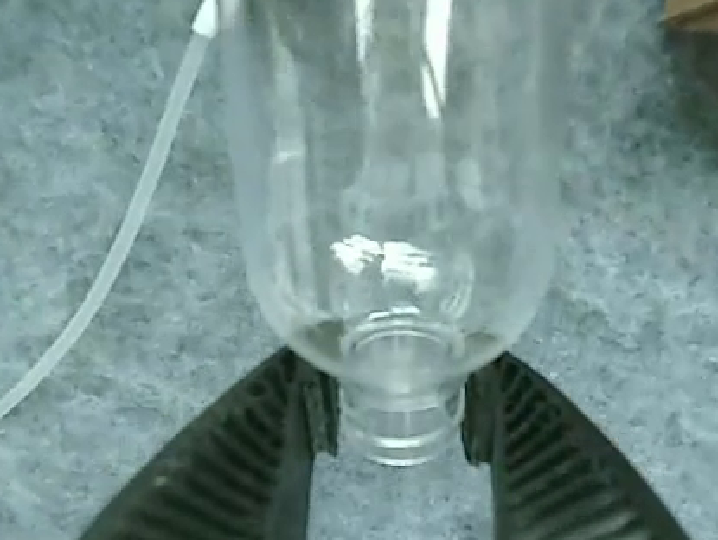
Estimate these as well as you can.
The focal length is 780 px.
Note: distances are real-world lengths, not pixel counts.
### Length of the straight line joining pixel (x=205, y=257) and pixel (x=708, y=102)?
About 0.101 m.

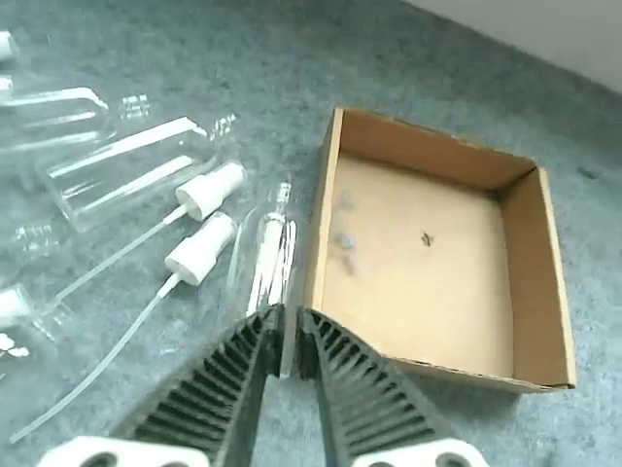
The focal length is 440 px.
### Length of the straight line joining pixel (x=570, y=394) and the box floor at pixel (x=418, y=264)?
About 0.123 m.

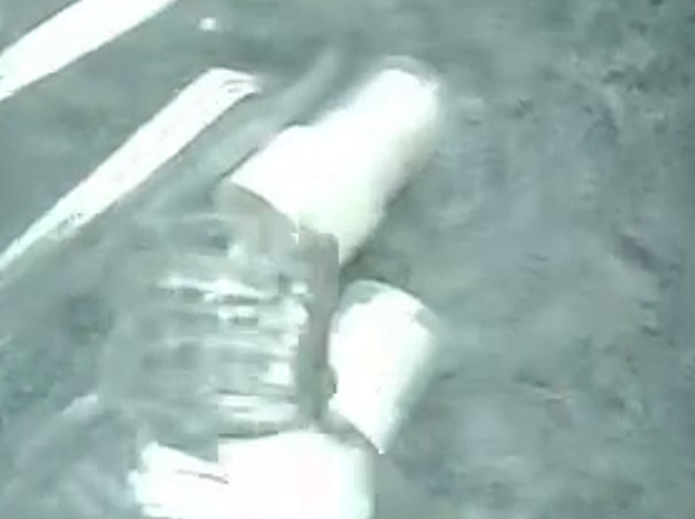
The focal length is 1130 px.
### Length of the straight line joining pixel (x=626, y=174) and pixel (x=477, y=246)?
About 0.030 m.

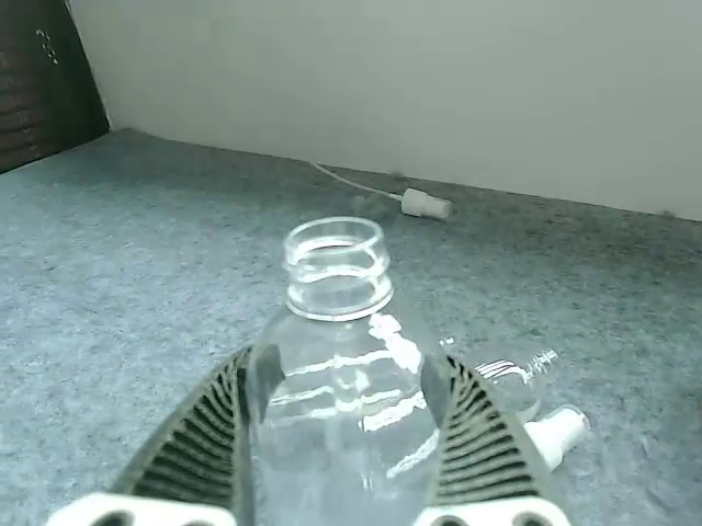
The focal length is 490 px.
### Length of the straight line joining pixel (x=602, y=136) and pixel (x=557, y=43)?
About 0.083 m.

